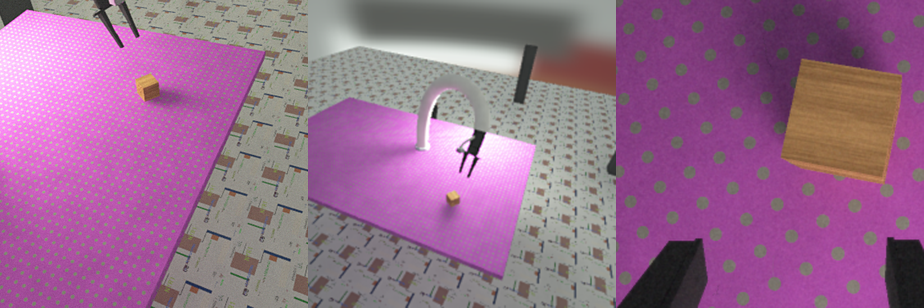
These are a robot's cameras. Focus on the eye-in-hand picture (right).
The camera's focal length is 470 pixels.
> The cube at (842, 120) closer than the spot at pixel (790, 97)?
yes
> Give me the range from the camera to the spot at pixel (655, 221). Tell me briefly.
Estimated at 11.7 inches.
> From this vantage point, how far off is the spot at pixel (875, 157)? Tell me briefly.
Around 8.6 inches.
